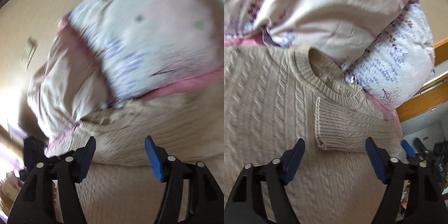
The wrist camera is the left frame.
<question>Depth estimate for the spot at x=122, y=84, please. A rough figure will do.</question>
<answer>29 centimetres</answer>
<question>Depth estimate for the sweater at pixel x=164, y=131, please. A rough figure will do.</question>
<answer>19 centimetres</answer>
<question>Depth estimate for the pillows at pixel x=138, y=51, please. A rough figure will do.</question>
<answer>21 centimetres</answer>
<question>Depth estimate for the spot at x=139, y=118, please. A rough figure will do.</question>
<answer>25 centimetres</answer>
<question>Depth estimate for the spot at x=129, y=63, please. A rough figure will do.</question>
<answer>24 centimetres</answer>
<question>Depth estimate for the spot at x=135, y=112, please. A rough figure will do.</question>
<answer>28 centimetres</answer>
